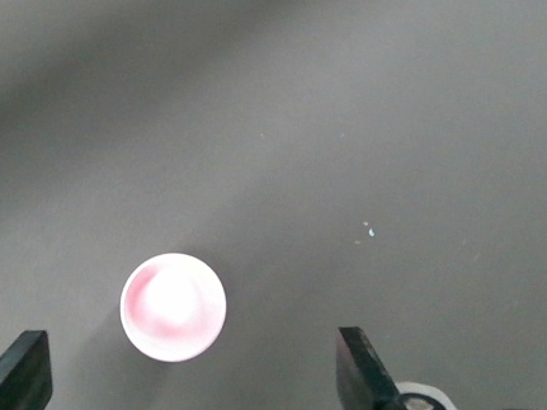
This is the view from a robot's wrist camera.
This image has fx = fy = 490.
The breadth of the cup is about 7.6 cm.
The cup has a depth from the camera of 36.0 cm.
